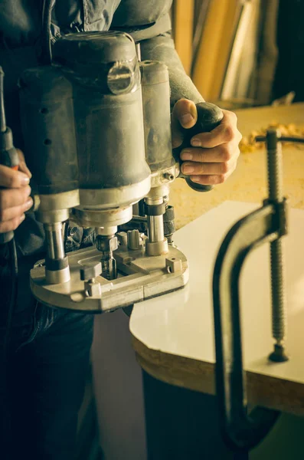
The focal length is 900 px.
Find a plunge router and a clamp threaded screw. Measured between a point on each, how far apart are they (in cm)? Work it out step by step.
Plunge router: at (104, 170), depth ≈ 91.9 cm
Clamp threaded screw: at (276, 251), depth ≈ 86.9 cm
Gap in the image plane ≈ 18.7 cm
Depth gap = 91.9 - 86.9 = 5.0 cm
Total distance = √(gap in the image plane² + depth gap²) = √(18.7² + 5.0²) = 19.4 cm
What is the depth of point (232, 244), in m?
0.82
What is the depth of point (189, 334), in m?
0.96
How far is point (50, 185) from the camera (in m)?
0.92
